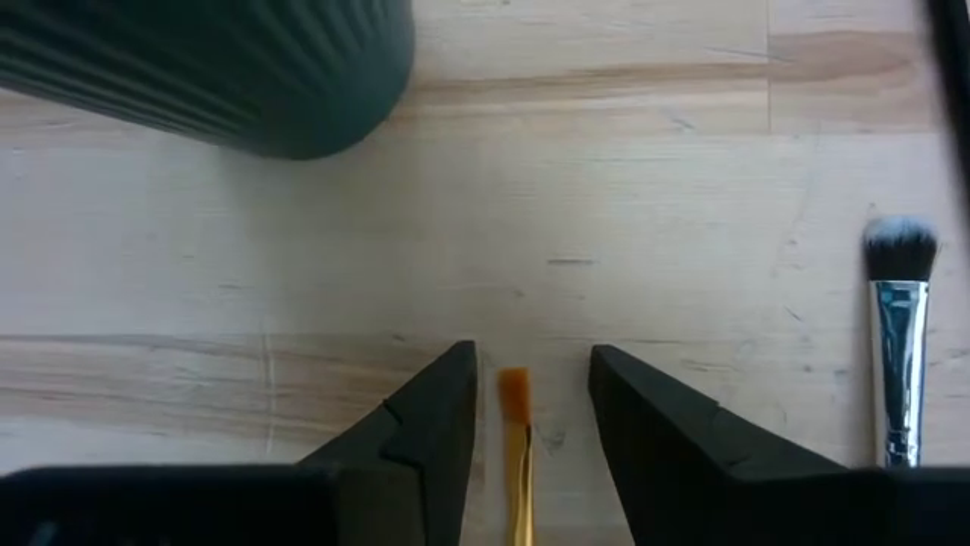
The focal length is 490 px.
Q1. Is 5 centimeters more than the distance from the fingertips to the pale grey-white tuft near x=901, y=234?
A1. no

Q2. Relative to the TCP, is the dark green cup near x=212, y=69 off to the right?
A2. no

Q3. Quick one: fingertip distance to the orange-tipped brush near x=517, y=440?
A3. about 17 millimeters

